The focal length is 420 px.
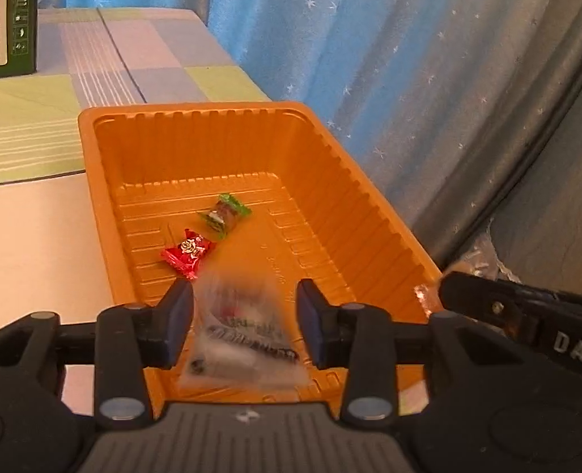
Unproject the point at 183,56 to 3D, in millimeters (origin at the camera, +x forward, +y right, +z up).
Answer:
(527, -145, 244)

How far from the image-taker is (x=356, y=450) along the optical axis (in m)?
0.056

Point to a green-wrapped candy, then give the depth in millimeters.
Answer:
[226, 211], 344 millimeters

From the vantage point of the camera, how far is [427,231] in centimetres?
145.1

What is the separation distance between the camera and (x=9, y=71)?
0.378 metres

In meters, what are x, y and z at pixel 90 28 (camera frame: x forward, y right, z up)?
(0.514, -0.289, 0.300)

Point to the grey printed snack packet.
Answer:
(240, 336)

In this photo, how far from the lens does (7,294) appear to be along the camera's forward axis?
243 millimetres

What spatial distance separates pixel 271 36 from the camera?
2.650 feet

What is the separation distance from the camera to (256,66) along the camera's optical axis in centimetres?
86.5

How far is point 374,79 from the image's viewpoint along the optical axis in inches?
37.87

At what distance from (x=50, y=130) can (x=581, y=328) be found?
0.425 metres

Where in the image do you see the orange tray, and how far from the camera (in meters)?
[194,109], 0.339 meters

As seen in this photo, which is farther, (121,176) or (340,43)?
(340,43)

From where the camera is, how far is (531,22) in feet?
2.569

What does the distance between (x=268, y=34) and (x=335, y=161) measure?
573mm

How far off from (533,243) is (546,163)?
226 mm

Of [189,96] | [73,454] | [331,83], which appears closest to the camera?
[73,454]

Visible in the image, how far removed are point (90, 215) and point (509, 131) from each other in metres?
1.183

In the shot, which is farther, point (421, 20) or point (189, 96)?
point (421, 20)

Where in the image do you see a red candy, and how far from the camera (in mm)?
[189,253], 301 mm
